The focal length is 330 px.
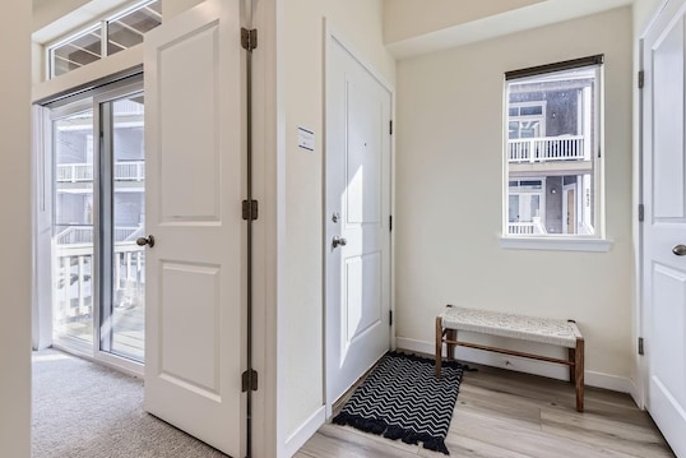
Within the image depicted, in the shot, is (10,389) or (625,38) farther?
(625,38)

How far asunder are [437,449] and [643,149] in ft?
6.29

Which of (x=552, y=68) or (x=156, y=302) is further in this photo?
(x=552, y=68)

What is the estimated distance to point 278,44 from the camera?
141 cm

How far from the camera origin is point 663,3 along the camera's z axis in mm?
1479

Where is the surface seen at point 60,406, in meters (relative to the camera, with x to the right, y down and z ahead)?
(-1.60, 1.00, 1.98)

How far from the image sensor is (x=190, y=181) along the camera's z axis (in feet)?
5.28

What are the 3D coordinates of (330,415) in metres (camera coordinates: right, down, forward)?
(-0.06, 1.00, 1.83)

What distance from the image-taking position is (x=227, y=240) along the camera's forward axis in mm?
1486

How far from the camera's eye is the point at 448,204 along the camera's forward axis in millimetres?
2542

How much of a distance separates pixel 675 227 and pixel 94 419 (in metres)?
2.99

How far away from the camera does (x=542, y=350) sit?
2.22 meters

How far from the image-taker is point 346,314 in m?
2.05

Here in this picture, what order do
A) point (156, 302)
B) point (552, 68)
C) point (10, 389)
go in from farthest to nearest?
point (552, 68) → point (156, 302) → point (10, 389)

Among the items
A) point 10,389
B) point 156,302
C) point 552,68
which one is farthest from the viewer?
point 552,68

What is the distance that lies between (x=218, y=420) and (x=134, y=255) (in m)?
1.49

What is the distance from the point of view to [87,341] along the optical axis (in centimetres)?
267

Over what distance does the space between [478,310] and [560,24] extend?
2.04 m

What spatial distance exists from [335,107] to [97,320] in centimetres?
228

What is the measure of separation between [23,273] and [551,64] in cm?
281

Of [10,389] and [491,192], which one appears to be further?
[491,192]

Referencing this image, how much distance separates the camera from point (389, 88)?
257 cm

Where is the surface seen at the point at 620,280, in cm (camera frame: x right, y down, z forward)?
(174, 32, 203)
